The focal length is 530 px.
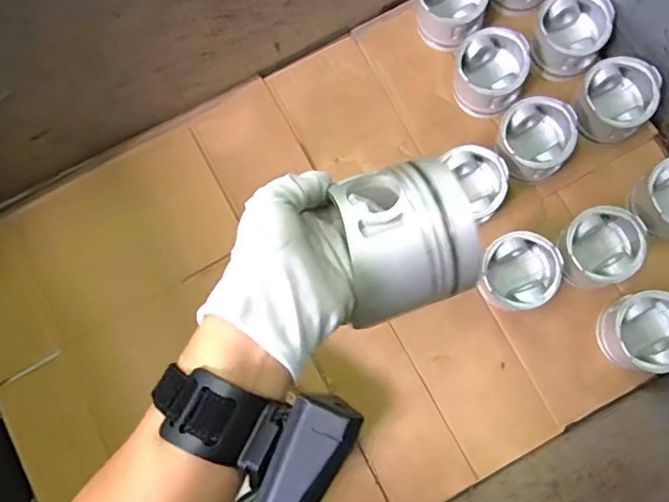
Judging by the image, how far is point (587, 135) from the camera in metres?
0.715

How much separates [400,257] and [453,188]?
5.7 centimetres

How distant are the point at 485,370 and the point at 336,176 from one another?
359mm

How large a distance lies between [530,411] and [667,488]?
28.6cm

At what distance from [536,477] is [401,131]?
50.8cm

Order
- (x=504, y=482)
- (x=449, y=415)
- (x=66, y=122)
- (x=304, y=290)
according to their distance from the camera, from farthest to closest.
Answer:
1. (x=66, y=122)
2. (x=449, y=415)
3. (x=504, y=482)
4. (x=304, y=290)

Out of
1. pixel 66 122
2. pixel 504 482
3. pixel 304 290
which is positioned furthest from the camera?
pixel 66 122

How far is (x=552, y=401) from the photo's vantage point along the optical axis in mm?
714

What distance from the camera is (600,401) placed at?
69.7 cm

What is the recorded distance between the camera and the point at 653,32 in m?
0.642

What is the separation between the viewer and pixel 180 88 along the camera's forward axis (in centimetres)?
84.2

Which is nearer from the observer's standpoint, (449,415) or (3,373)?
(449,415)

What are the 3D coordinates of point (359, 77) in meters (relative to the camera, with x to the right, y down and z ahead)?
(0.042, -0.270, 0.824)

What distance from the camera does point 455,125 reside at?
2.576 feet

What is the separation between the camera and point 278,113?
0.826m

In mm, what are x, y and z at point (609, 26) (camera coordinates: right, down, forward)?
(383, -313, 695)

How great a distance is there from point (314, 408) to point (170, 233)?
0.631m

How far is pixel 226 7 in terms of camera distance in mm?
694

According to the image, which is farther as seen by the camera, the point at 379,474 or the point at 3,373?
the point at 3,373

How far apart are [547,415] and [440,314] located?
7.91 inches

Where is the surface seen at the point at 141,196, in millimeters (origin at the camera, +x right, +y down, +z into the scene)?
(-288, -84, 854)

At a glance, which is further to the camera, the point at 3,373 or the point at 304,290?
the point at 3,373

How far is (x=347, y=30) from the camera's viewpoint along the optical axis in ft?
2.726
